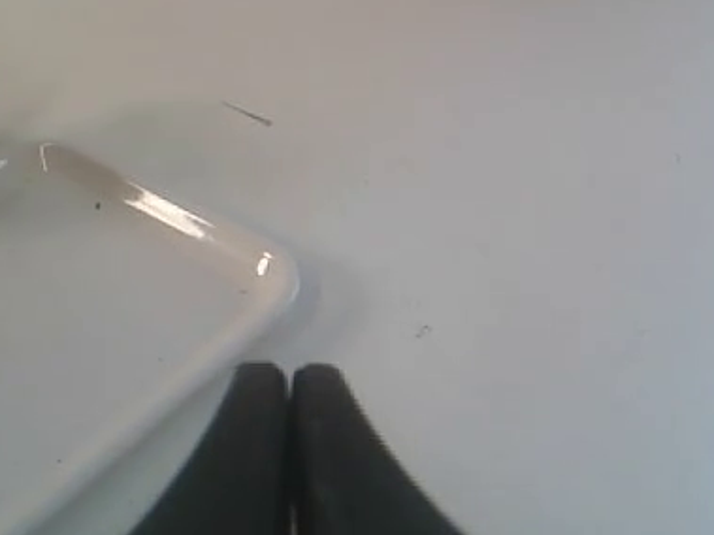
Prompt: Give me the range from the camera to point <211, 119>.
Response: about 49.2 centimeters

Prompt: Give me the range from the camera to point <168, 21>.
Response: about 59.1 centimeters

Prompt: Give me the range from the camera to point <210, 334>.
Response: about 36.6 centimeters

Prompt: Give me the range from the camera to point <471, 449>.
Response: about 32.1 centimeters

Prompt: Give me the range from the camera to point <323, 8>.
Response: about 59.5 centimeters

